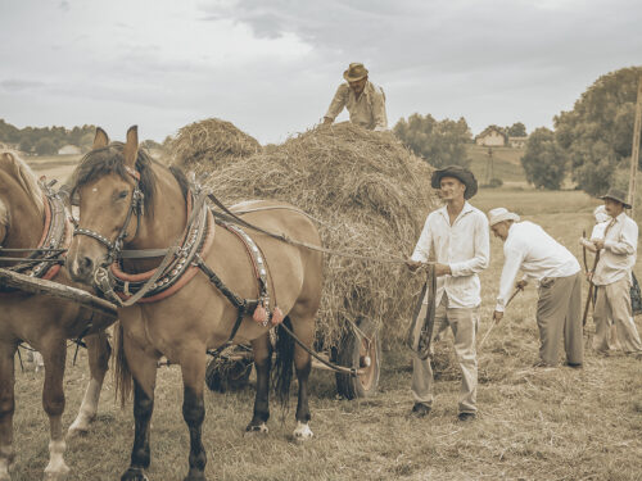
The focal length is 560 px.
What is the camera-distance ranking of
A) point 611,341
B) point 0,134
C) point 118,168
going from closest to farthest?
point 118,168 < point 611,341 < point 0,134

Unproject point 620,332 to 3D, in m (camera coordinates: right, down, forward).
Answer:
(3.93, 1.21, 7.30)

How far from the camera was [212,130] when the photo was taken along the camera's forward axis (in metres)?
6.87

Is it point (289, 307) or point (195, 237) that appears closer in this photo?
point (195, 237)

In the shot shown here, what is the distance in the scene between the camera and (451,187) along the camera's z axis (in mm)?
4918

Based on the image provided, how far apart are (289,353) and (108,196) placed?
2696mm

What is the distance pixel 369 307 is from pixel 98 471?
283 cm

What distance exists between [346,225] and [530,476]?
2753 millimetres

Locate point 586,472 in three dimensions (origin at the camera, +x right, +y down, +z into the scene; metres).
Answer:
(1.93, 1.70, 4.06)

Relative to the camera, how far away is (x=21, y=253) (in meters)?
3.76

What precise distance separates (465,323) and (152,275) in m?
2.88

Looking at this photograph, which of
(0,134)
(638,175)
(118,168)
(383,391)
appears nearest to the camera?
(118,168)

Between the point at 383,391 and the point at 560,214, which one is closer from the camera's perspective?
the point at 383,391

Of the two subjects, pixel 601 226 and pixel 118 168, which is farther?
pixel 601 226

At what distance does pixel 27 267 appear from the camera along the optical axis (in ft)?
12.0

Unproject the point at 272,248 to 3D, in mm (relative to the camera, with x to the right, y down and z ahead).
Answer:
(-380, 60, 4376)

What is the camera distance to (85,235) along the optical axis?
9.45 feet

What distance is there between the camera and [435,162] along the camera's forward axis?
5946 centimetres

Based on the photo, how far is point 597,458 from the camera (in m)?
4.26

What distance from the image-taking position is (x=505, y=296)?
17.5 ft

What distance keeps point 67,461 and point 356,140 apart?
421 centimetres

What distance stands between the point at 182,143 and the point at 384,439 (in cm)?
432

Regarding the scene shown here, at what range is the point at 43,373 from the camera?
6656mm
